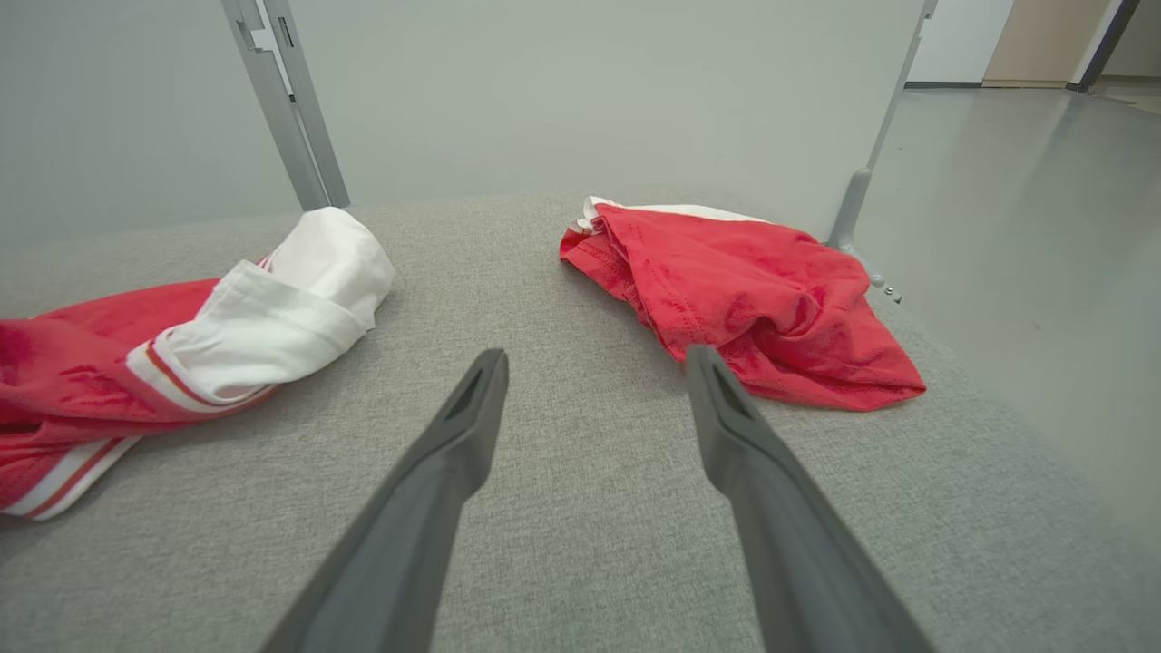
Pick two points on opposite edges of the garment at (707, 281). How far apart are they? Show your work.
Actual size ≈ 22.5 cm
Edges: (571, 223), (918, 373)
Apparent size = √((918 − 571)² + (373 − 223)²) = 378 px
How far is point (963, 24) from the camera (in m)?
2.884
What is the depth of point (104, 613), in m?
0.146
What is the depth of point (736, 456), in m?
0.080
